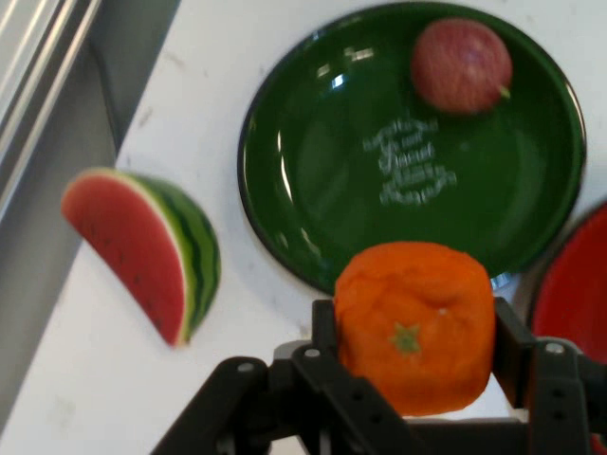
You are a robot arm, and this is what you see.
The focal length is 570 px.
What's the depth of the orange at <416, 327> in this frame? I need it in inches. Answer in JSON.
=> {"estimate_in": 6.2}
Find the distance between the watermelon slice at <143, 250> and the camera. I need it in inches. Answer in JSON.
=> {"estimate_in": 15.1}
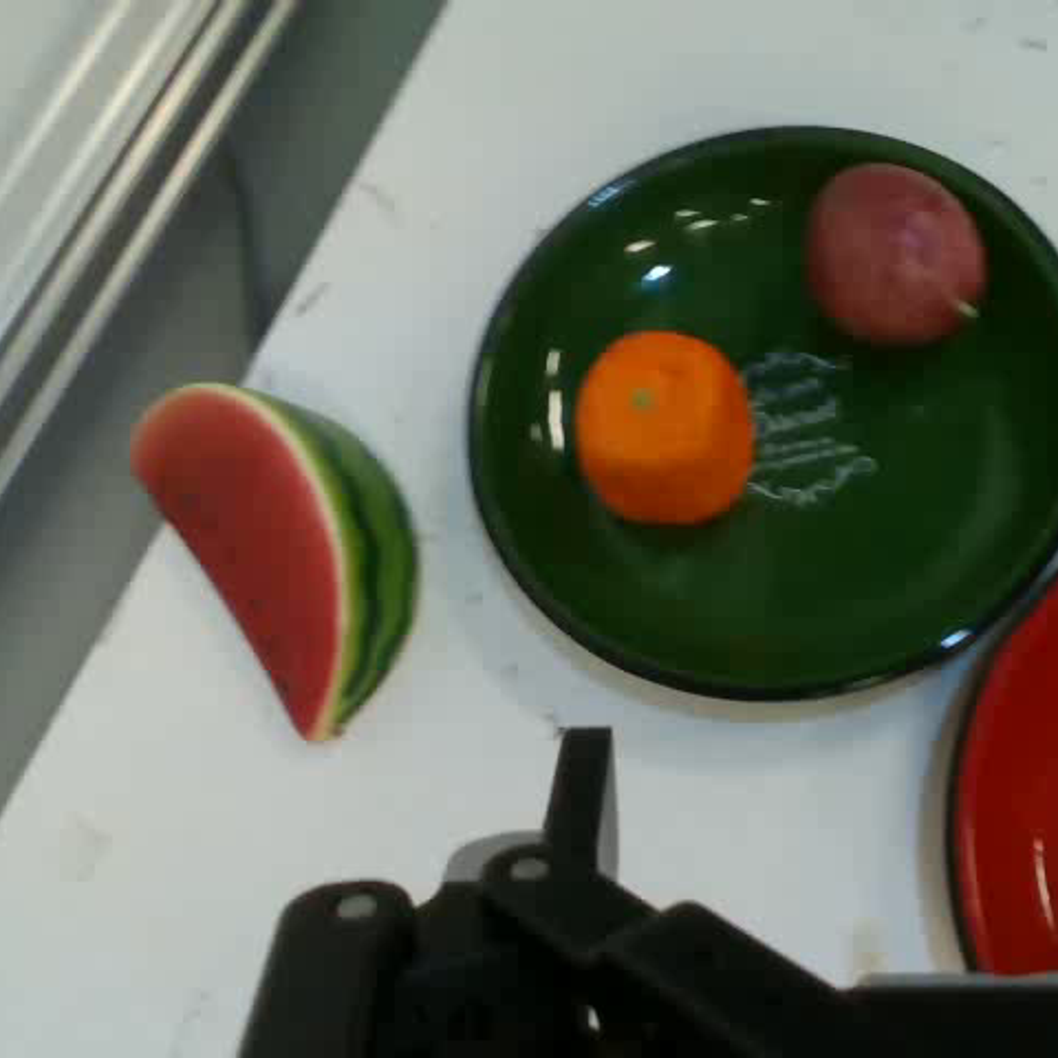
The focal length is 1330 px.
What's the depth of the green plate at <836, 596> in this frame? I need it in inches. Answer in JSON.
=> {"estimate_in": 18.4}
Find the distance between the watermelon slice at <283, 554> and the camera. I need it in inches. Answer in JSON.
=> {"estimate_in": 18.5}
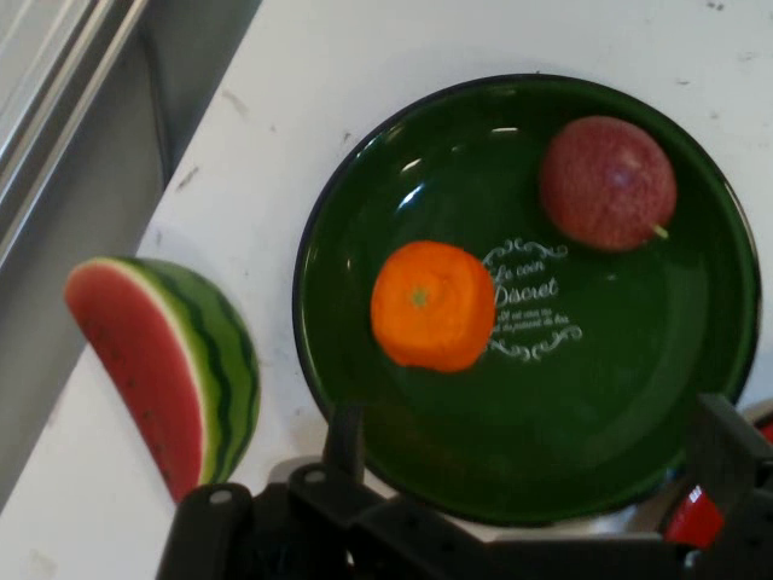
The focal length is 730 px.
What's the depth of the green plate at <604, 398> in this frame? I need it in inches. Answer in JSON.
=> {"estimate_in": 14.3}
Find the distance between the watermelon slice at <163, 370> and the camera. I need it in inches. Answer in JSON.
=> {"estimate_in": 14.4}
